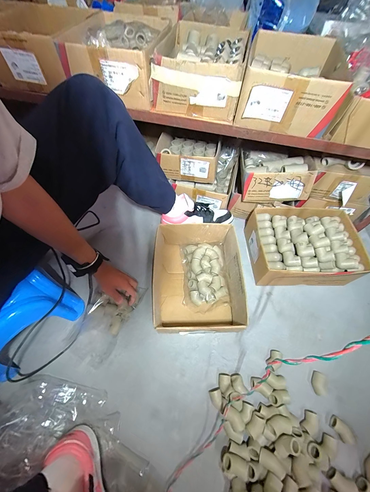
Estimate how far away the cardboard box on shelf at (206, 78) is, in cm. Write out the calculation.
Opposite edges: (204, 23), (189, 117)
Physical span ≈ 27.1 cm
Span in the image = sqrt((204 - 189)^2 + (117 - 23)^2) = 95 px
Focal length ≈ 210 px
Distance = focal length * physical span / span in the image = 210 * 27.1 / 95 = 59.9 cm
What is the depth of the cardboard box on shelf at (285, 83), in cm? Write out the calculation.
Opposite edges: (242, 84), (352, 83)
Physical span ≈ 29.8 cm
Span in the image = sqrt((352 - 242)^2 + (84 - 83)^2) = 110 px
Distance = focal length * physical span / span in the image = 210 * 29.8 / 110 = 56.9 cm
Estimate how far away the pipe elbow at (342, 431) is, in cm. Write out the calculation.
Opposite edges: (331, 415), (354, 444)
Physical span ≈ 8.2 cm
Span in the image = sqrt((354 - 331)^2 + (444 - 415)^2) = 37 px
Distance = focal length * physical span / span in the image = 210 * 8.2 / 37 = 46.5 cm
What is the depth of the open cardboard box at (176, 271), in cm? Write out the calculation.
Opposite edges: (199, 224), (199, 332)
Physical span ≈ 31.2 cm
Span in the image = 332 - 224 = 108 px
Distance = focal length * physical span / span in the image = 210 * 31.2 / 108 = 60.7 cm
